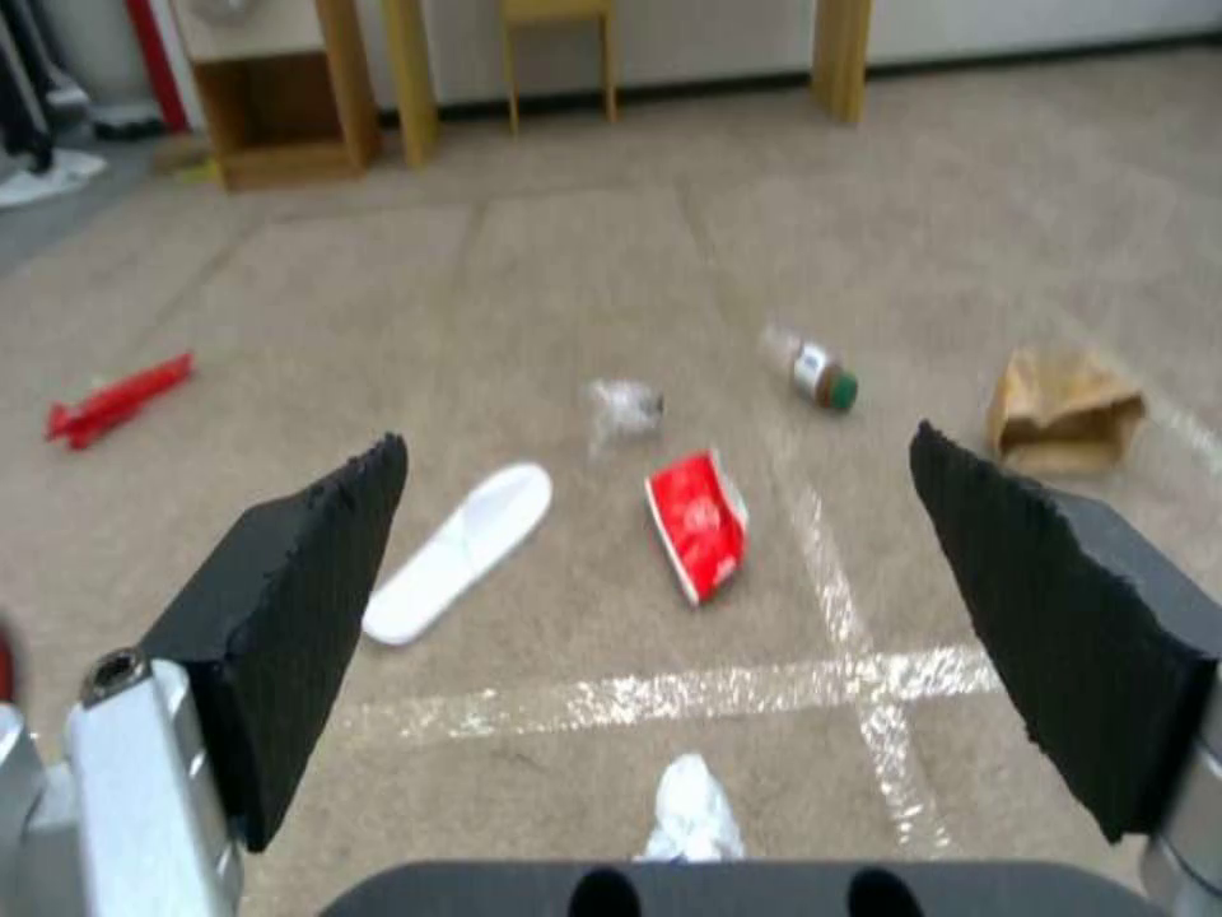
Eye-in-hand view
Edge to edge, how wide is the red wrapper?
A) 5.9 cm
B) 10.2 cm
B
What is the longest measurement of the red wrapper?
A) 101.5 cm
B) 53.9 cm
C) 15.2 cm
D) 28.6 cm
C
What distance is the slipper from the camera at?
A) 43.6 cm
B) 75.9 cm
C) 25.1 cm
B
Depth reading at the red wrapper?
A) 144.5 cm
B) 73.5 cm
B
